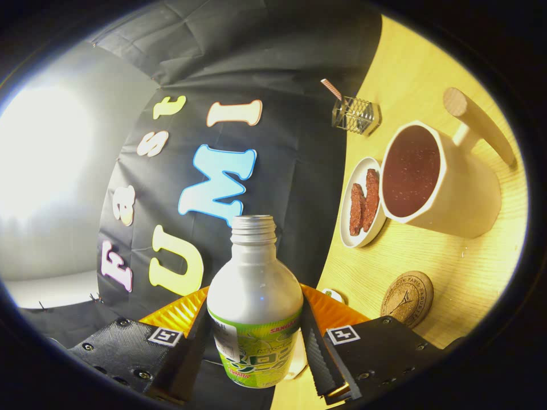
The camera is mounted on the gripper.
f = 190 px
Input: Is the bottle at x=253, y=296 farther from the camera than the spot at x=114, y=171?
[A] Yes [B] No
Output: [B] No
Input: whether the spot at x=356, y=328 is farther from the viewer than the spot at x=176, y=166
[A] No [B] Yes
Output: [A] No
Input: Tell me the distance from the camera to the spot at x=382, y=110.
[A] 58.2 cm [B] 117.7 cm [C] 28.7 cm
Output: [C] 28.7 cm
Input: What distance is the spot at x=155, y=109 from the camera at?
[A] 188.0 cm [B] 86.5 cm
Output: [B] 86.5 cm
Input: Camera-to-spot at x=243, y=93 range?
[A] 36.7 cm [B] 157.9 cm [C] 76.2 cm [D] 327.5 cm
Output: [C] 76.2 cm
